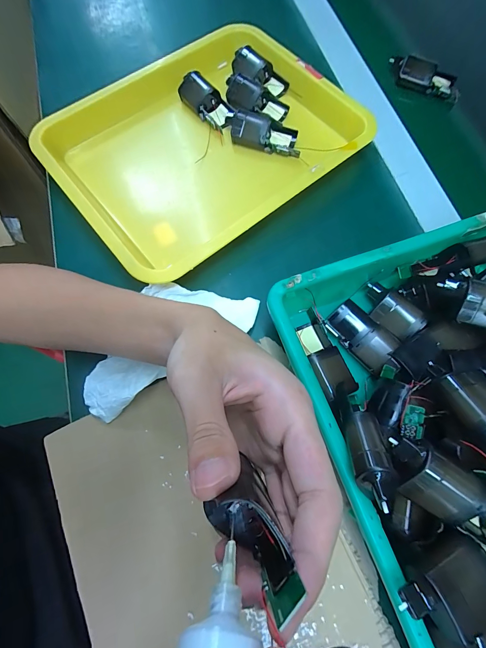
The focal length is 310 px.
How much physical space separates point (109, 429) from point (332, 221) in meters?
0.319

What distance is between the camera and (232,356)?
15.8 centimetres

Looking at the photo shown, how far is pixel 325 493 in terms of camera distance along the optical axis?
117mm

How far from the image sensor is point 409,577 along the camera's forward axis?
0.178 metres

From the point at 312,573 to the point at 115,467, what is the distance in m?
0.207

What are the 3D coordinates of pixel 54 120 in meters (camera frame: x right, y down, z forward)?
(-0.215, -0.233, 0.355)

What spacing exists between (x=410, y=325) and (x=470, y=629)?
0.202m

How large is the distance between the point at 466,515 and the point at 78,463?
0.281 metres

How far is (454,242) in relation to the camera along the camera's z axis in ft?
0.894

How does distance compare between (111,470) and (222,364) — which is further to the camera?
(111,470)

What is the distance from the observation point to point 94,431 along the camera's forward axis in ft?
0.882

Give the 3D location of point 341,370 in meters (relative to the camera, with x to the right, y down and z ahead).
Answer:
(0.087, 0.041, 0.270)

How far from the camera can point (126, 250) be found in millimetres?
308

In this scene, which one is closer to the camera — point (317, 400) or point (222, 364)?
point (222, 364)

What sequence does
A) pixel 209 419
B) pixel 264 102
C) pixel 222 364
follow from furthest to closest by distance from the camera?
pixel 264 102 → pixel 222 364 → pixel 209 419

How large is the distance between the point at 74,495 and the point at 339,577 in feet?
0.712

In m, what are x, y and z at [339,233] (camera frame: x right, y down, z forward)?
(0.111, -0.104, 0.355)

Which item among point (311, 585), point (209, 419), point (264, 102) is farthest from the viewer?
point (264, 102)

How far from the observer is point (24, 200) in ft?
1.424

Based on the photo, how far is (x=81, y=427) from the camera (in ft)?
0.886

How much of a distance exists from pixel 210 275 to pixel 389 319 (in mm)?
178

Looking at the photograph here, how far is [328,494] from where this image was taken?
0.384 feet

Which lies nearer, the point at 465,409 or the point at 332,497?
the point at 332,497
